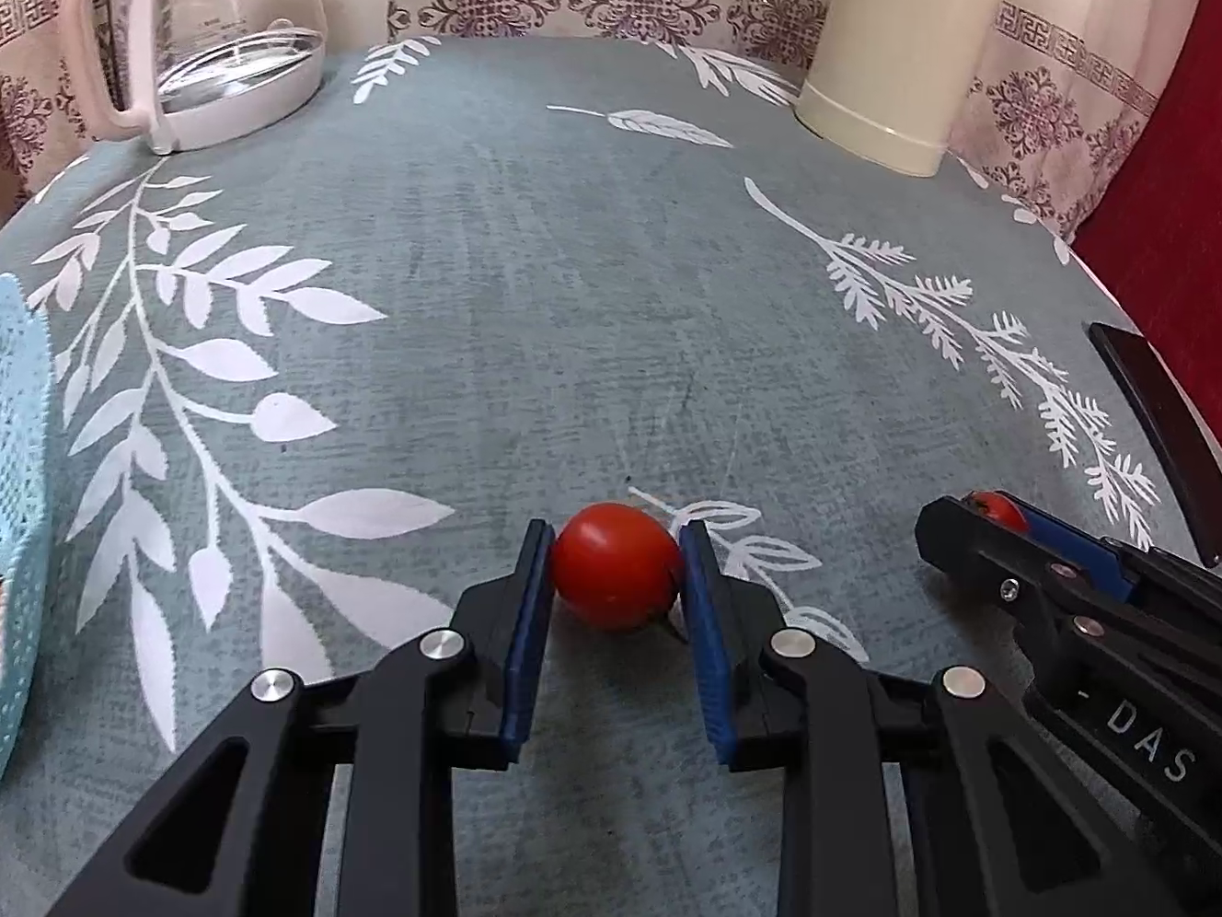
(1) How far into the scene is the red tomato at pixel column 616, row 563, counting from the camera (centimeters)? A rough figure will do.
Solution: It's about 11 cm away.
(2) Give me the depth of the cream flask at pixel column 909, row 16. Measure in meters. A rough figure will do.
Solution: Roughly 0.27 m.
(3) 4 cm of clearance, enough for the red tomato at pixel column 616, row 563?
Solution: Yes
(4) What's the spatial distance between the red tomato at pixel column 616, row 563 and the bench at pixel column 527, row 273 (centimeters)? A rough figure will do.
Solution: 13 cm or so.
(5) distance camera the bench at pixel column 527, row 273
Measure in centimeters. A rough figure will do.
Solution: Around 21 cm.
